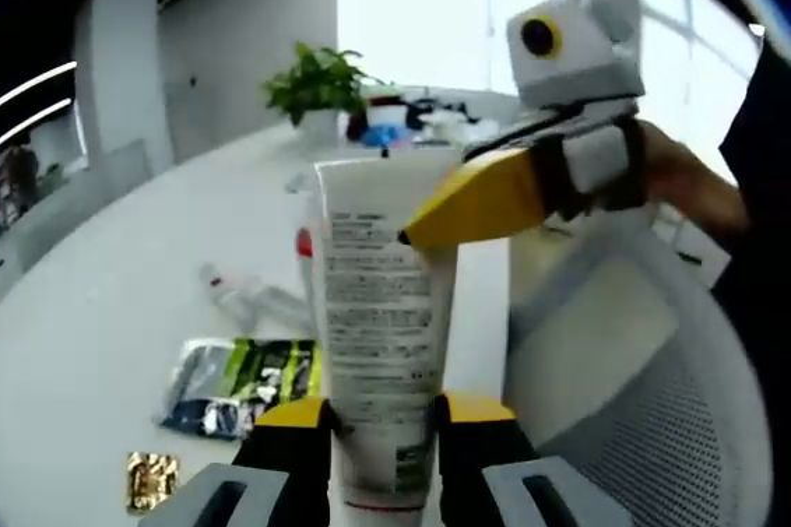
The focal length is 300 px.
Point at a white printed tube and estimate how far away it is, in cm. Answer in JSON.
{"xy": [382, 292], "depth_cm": 9.3}
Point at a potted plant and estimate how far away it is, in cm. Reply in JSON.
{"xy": [320, 87], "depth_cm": 72.9}
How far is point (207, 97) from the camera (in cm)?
221.1
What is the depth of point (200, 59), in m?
1.96
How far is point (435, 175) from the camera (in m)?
0.09
